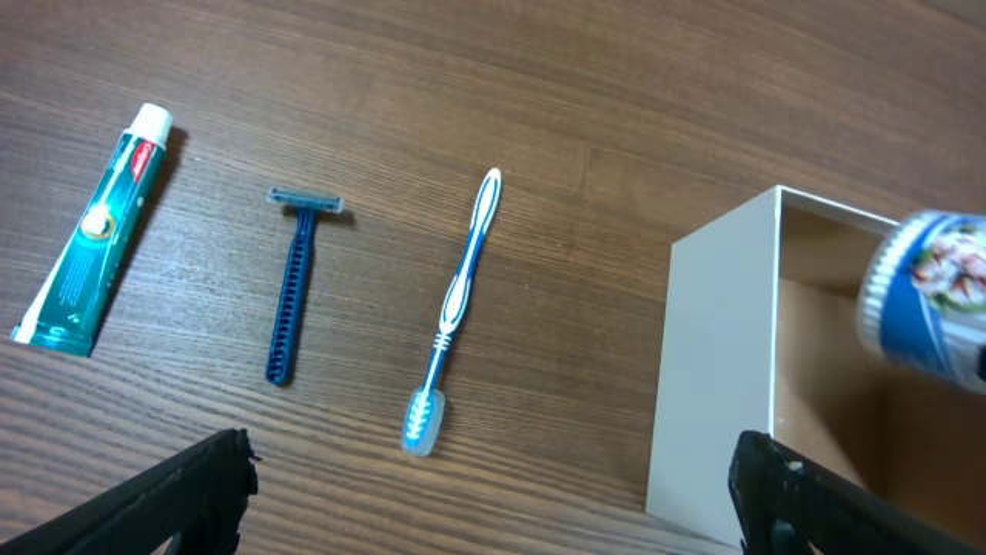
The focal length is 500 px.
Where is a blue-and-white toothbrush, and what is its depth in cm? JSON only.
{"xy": [425, 407], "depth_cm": 27.6}
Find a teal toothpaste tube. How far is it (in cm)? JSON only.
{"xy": [59, 324], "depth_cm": 25.9}
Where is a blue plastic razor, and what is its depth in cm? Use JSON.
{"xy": [305, 202], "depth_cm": 29.6}
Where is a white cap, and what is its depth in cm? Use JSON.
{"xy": [151, 122], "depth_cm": 28.4}
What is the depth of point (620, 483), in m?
0.310
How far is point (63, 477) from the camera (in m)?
0.250
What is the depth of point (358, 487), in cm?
27.8
